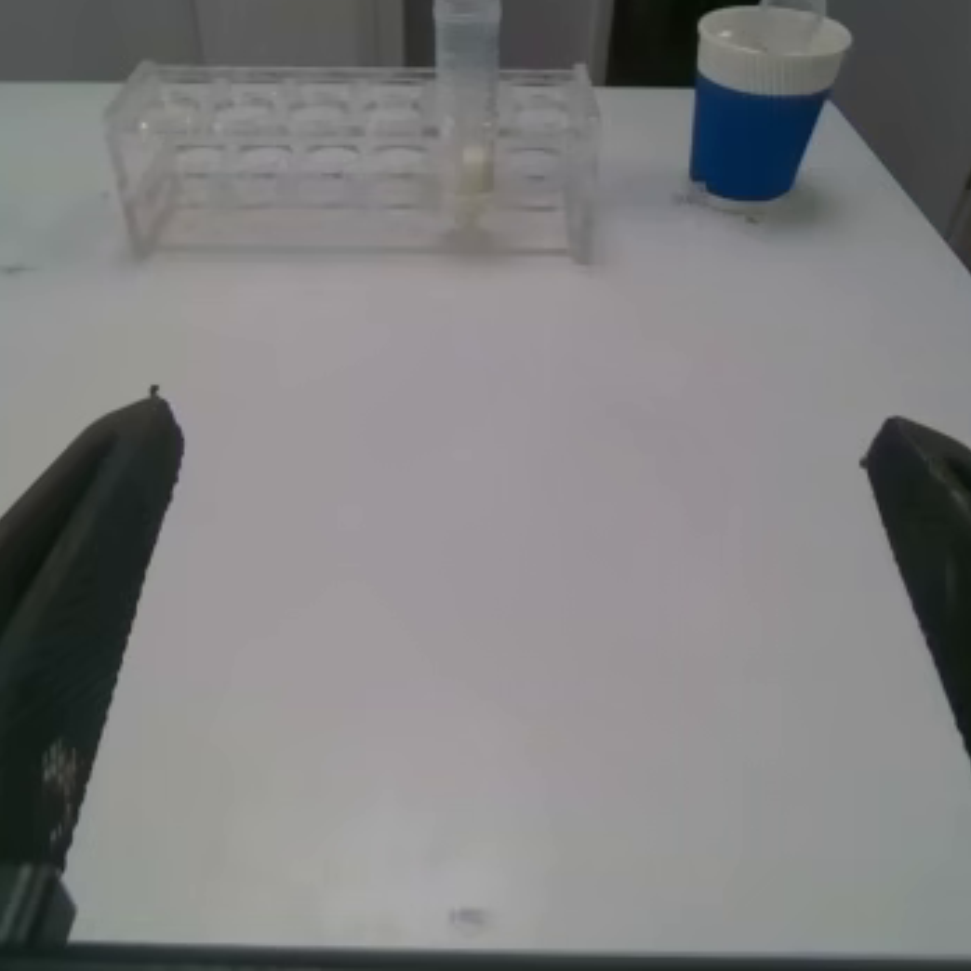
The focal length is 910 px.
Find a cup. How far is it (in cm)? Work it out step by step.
Pixel: (763, 87)
Edges: (696, 105), (819, 112)
Span in pixels = √((819 − 696)² + (112 − 105)²) = 123 px
Real span ≈ 6.3 cm
Depth = focal length × real span ÷ span in pixels = 910 × 6.3 ÷ 123 = 46.6 cm
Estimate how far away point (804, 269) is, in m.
0.465
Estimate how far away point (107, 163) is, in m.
0.551
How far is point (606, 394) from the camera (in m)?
0.390
